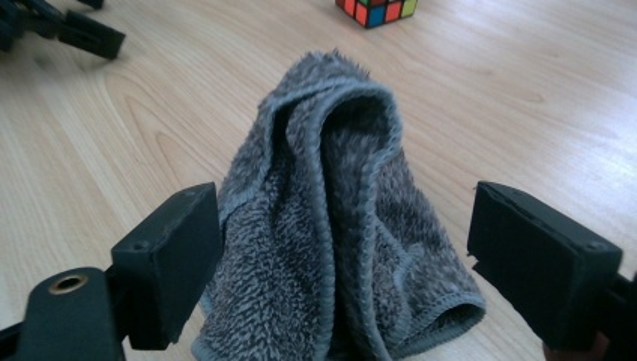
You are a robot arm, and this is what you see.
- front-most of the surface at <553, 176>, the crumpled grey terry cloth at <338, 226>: the crumpled grey terry cloth at <338, 226>
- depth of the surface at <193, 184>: 0.193 m
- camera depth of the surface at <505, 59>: 0.266 m
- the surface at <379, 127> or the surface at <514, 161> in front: the surface at <379, 127>
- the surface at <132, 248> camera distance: 0.061 m
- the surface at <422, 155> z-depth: 0.206 m
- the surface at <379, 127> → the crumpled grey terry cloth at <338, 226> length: 0.034 m
